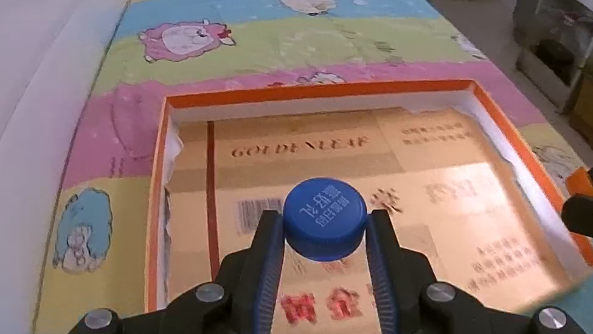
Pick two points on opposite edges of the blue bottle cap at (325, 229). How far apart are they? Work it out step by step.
True size ≈ 2.9 cm
Edge pixels: (325, 178), (325, 261)
Apparent size = 261 - 178 = 83 px
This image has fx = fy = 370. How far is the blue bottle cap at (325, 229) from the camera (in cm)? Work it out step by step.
Distance = focal length × true size / apparent size = 370 × 2.9 / 83 = 12.9 cm
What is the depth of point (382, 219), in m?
0.113
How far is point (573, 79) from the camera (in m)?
1.203
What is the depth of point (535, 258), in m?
0.242
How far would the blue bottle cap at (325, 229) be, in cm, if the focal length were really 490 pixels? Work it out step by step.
Distance = focal length × true size / apparent size = 490 × 2.9 / 83 = 17.1 cm
